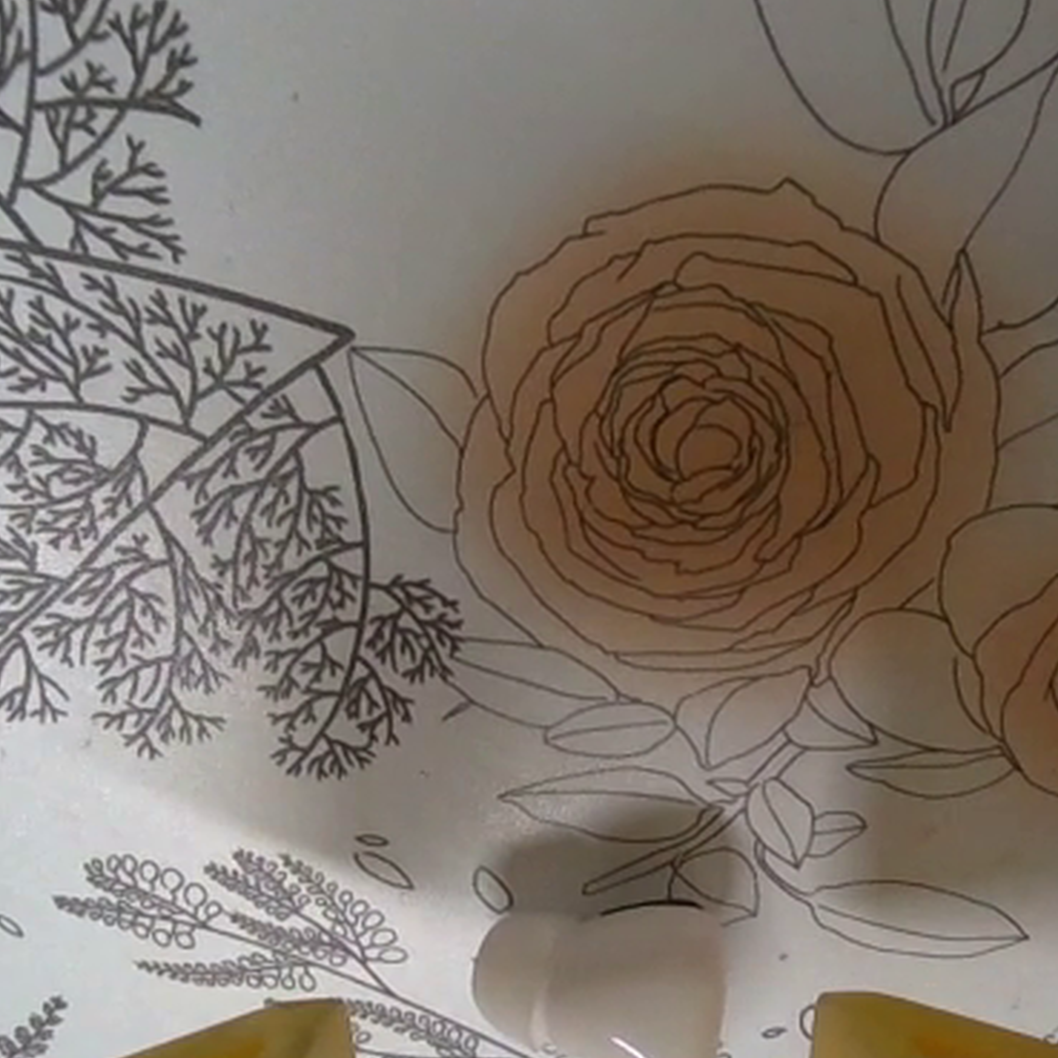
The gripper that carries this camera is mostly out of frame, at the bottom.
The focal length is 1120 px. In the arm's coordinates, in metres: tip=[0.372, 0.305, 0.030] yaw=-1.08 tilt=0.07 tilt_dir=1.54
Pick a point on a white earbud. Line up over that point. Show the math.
White earbud: at (606, 990)
Going straight down, the gripper lands at: (586, 1006)
Offset right in the image ≈ 0.002 m
Offset up in the image ≈ 0.001 m
Image right, in the arm's axes = (cos(yaw), sin(yaw)) = (cos(-1.08), sin(-1.08)) = (0.471, -0.882)
Image up, in the arm's axes = (-sin(yaw), cos(yaw)) = (0.882, 0.471)
Move = offset right · image right + offset up · image up = 0.002 · (0.471, -0.882) + 0.001 · (0.882, 0.471) = (0.002, -0.001) m
Target = tip + move = (0.372, 0.305) + (0.002, -0.001) = (0.374, 0.304) m
Length of the move = √(0.002² + (-0.001)²) = 0.002 m
Lined up before moving (within 0.02 m)? 0.002 < 0.02, so yes
